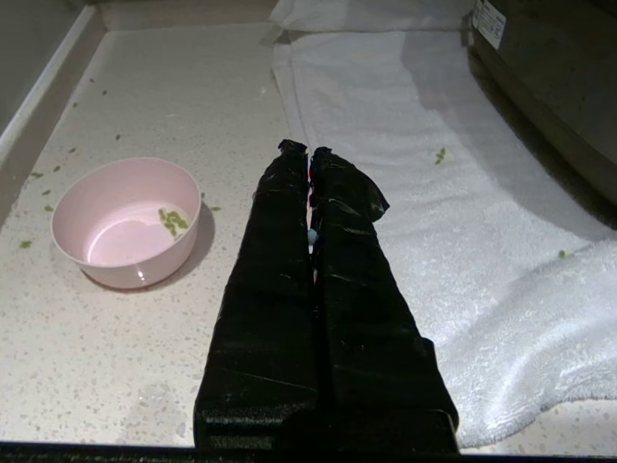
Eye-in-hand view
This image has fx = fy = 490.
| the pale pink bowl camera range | 41.5 cm |
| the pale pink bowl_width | 11.6 cm |
